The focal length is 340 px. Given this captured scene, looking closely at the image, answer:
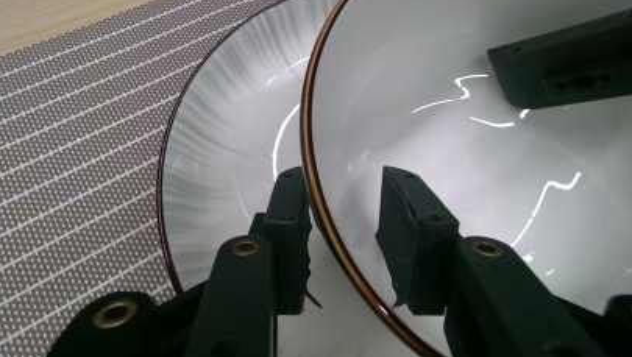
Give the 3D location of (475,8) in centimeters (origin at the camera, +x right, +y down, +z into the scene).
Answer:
(4.7, -5.0, 9.9)

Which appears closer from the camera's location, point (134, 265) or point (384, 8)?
point (384, 8)

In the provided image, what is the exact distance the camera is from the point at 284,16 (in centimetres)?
14.7

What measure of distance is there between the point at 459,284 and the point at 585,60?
0.226 feet

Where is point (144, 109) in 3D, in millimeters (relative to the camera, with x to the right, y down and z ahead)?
(-80, -32, 157)

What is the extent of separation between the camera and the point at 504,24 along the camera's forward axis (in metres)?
0.102

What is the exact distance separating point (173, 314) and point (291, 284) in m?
0.024

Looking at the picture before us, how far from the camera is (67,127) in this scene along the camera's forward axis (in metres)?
0.151

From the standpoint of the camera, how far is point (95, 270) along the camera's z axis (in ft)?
0.421

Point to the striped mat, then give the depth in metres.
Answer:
(64, 133), 0.149 metres

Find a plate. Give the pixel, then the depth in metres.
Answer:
(220, 164), 0.133 metres

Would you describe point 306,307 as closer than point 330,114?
No

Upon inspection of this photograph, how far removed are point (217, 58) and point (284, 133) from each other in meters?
0.040

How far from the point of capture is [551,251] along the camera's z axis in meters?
0.119

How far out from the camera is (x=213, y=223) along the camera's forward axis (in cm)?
12.1

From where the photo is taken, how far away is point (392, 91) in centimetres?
11.3

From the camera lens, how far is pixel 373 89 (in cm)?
10.8

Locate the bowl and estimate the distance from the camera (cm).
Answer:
(486, 164), 12.8 cm

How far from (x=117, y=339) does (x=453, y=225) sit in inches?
2.48

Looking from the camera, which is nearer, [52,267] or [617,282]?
[617,282]
